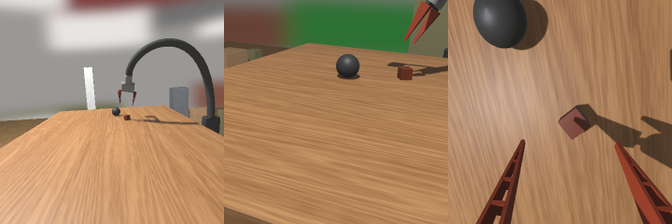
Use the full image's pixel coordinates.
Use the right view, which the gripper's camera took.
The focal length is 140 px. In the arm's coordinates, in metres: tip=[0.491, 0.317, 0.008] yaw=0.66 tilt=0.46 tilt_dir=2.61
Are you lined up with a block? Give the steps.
Block: pixel (574, 123)
Where the gripper would land: (573, 123)
Gap right in the image ~ 0.001 m
Gap up in the image ~ 0.002 m
Image right, in the arm's axes = (cos(yaw), sin(yaw)) = (cos(0.66), sin(0.66)) = (0.790, 0.613)
Image up, in the arm's axes = (-sin(yaw), cos(yaw)) = (-0.613, 0.790)
Move = gap right * image right + gap up * image up = 0.001 * (0.790, 0.613) + 0.002 * (-0.613, 0.790) = (0.000, 0.002) m
New position = tip + move = (0.491, 0.317) + (0.000, 0.002) = (0.491, 0.319) m
Distance to move = sqrt(0.000**2 + 0.002**2) = 0.002 m
Lined up (within 0.02 m)? 0.002 < 0.02, so yes
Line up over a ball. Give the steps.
Ball: pixel (500, 17)
Where the gripper would land: (573, 123)
Gap right in the image ~ -0.082 m
Gap up in the image ~ 0.117 m
Image right, in the arm's axes = (cos(yaw), sin(yaw)) = (cos(0.66), sin(0.66)) = (0.790, 0.613)
Image up, in the arm's axes = (-sin(yaw), cos(yaw)) = (-0.613, 0.790)
Move = gap right * image right + gap up * image up = -0.082 * (0.790, 0.613) + 0.117 * (-0.613, 0.790) = (-0.137, 0.042) m
New position = tip + move = (0.491, 0.317) + (-0.137, 0.042) = (0.354, 0.359) m
Distance to move = sqrt((-0.137)**2 + 0.042**2) = 0.143 m
Lined up to begin with (within 0.02 m)? 0.143 >= 0.02, so no
